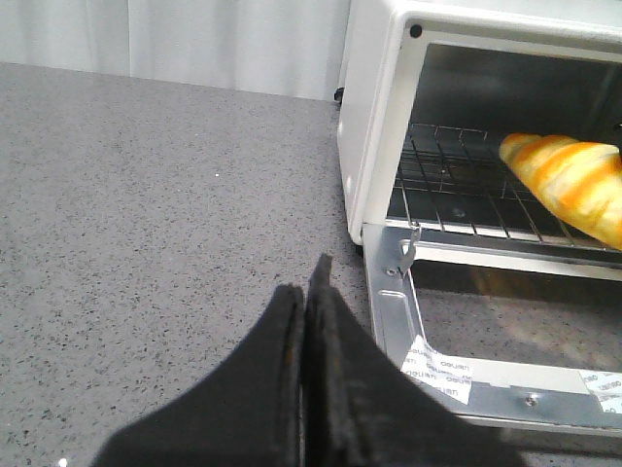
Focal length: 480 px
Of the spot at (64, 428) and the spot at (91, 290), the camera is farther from the spot at (91, 290).
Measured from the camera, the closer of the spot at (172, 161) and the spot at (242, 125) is the spot at (172, 161).
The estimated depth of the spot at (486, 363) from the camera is 0.282 m.
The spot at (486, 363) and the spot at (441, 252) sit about 0.101 m from each other.
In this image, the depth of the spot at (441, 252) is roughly 0.364 m.
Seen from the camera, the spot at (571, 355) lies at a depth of 0.340 m.
